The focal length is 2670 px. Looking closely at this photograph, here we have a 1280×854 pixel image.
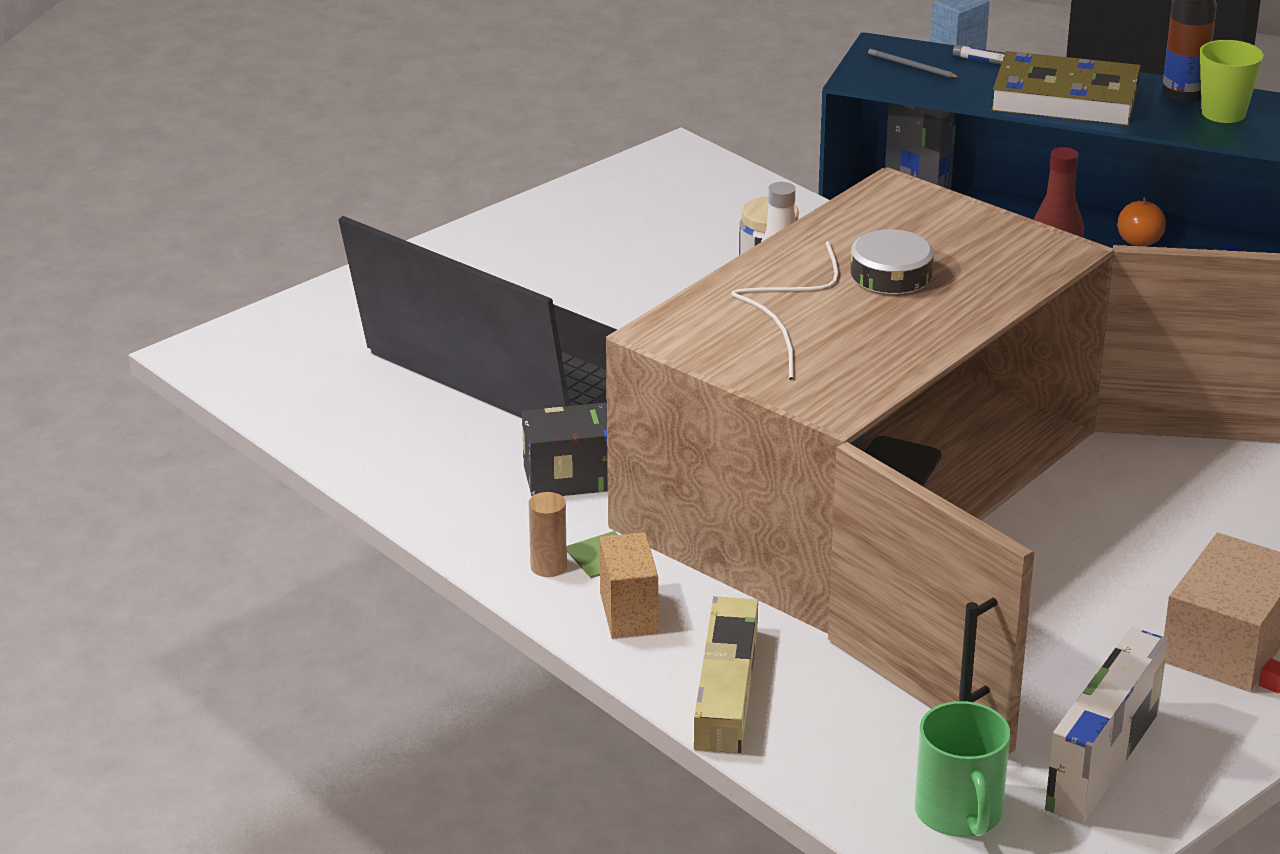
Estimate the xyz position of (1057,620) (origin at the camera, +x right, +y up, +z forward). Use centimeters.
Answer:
(41.6, -19.3, 266.3)

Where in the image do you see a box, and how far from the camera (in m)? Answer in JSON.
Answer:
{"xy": [726, 675], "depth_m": 2.525}

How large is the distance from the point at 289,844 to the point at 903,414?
47.51 inches

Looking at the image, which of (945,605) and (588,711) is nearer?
(945,605)

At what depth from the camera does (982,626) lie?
243.9 centimetres

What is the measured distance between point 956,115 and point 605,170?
2.084ft

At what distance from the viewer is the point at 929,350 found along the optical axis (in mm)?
2655

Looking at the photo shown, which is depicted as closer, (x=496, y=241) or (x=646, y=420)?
(x=646, y=420)

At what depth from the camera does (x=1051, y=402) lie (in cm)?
296.5

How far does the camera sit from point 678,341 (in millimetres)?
2671

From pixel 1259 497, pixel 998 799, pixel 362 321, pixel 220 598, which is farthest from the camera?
pixel 220 598

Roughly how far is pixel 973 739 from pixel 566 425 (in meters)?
0.62

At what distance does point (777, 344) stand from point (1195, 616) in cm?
48.7

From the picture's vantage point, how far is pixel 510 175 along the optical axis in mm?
5347

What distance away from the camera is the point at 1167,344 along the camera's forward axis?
2.88 meters

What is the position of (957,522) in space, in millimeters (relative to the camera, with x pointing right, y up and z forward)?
(287, -86, 2413)

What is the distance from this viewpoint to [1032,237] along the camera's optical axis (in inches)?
112.17

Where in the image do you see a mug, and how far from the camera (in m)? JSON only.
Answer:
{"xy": [961, 768], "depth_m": 2.351}

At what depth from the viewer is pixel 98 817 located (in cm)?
372.9
